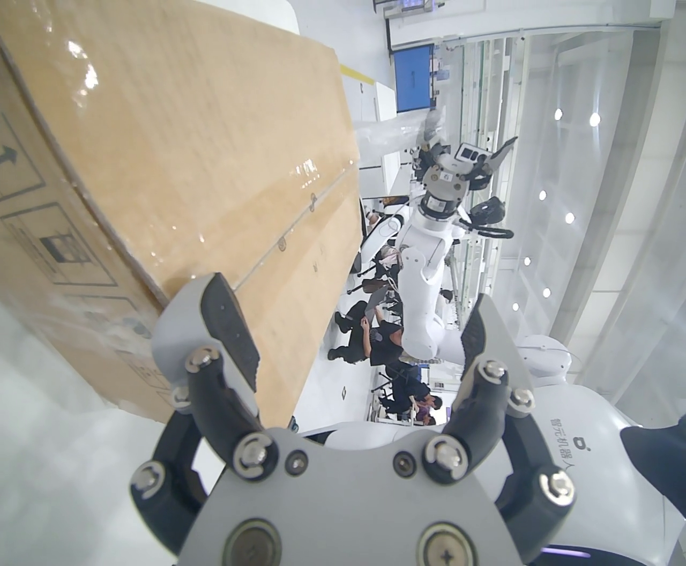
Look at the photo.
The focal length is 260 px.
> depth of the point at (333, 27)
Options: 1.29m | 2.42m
2.42m
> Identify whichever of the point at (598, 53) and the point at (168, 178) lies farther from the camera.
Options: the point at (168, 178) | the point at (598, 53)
the point at (598, 53)
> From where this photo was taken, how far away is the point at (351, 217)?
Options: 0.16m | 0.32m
0.32m
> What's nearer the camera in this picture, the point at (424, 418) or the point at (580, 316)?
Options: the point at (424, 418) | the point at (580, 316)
the point at (424, 418)
